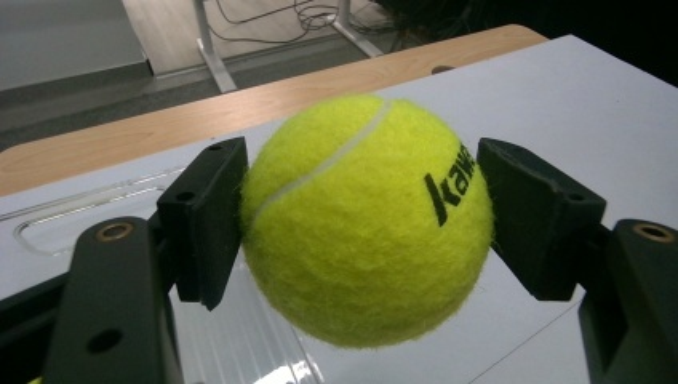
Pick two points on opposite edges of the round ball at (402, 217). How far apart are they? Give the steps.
Physical size ≈ 6.7 cm
Edge pixels: (244, 233), (492, 208)
Size in the image = √((492 - 244)² + (233 - 208)²) = 249 px
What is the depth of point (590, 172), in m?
0.359
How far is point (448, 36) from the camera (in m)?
1.720
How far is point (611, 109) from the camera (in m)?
0.440
